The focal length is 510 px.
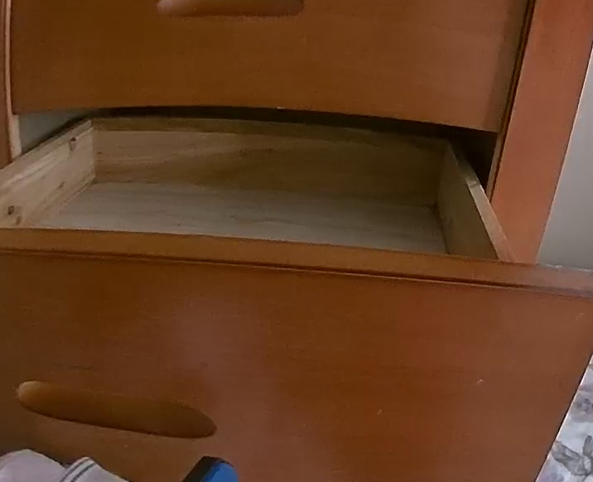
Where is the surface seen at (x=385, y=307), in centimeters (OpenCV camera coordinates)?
(2.8, 2.1, 15.9)

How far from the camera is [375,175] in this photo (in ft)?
1.475

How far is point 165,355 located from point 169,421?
1.37 inches

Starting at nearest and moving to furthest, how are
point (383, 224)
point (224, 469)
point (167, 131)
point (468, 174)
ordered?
point (224, 469), point (468, 174), point (383, 224), point (167, 131)

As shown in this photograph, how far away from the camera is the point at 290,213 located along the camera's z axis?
1.390ft

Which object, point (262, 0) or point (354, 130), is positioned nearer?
point (262, 0)

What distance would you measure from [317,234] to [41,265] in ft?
0.817

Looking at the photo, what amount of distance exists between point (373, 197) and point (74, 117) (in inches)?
12.24

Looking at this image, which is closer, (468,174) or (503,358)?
(503,358)

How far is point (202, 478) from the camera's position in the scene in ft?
0.322

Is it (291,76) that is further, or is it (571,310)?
(291,76)

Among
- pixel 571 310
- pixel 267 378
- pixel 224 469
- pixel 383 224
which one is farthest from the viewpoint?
pixel 383 224

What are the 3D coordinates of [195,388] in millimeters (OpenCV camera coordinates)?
(-40, 54, 186)

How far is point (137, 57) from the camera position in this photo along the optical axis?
0.330 meters

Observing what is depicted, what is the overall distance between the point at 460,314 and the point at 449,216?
24.1 centimetres

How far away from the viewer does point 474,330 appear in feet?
0.517

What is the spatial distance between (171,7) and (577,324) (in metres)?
0.308

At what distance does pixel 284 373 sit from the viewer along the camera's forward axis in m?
0.176

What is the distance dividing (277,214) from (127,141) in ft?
0.572

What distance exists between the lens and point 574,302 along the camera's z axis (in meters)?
0.147

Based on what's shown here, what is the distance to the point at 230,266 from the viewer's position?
16.0 centimetres

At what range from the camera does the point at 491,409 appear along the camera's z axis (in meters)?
0.171

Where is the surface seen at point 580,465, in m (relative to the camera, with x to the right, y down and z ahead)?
(0.244, 0.199, 0.365)
